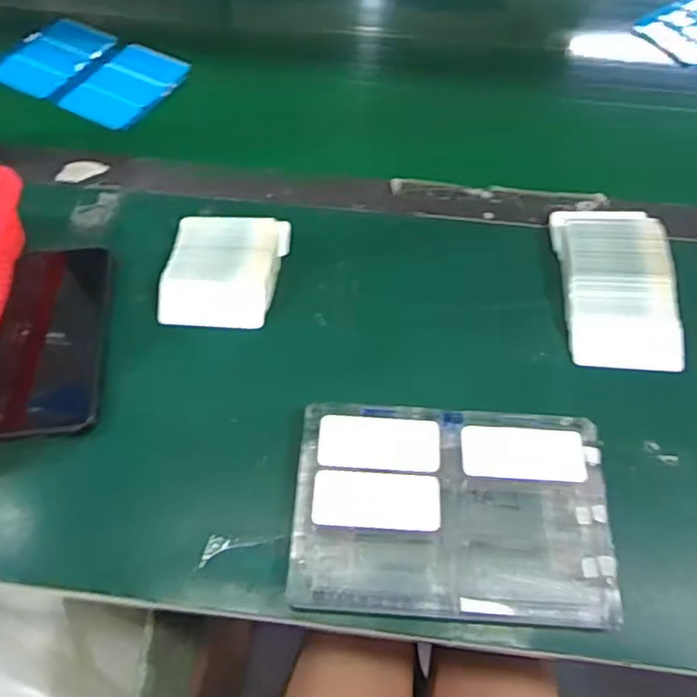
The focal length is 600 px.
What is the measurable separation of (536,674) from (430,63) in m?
0.92

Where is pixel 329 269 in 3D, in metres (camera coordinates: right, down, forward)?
(-0.016, -0.067, 0.516)

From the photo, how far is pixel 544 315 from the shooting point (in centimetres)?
49.7

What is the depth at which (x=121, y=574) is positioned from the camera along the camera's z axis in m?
0.40

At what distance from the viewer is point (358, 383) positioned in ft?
1.58

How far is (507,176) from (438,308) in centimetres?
67.1

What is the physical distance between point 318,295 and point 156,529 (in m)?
0.22

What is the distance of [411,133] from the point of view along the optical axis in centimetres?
106.6

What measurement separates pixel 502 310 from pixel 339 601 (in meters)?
0.26

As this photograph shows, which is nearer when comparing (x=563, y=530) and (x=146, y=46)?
(x=563, y=530)

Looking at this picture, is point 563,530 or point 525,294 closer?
point 563,530

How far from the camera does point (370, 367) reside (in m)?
0.49

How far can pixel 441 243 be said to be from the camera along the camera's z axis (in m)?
0.53

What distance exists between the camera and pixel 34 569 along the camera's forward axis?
396mm

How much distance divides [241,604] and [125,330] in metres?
0.23

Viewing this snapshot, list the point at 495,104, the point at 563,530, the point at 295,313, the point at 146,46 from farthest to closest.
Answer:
the point at 495,104, the point at 146,46, the point at 295,313, the point at 563,530

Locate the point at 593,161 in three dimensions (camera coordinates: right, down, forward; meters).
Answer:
(0.436, -0.333, 1.071)

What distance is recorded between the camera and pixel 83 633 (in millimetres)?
670

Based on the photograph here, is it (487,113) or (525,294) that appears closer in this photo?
(525,294)

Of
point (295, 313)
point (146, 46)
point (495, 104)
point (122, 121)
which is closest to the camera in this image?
point (295, 313)

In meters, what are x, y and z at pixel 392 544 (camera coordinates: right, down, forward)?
(0.029, 0.129, 0.396)

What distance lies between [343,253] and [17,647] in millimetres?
543

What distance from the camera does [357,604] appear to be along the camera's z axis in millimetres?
375
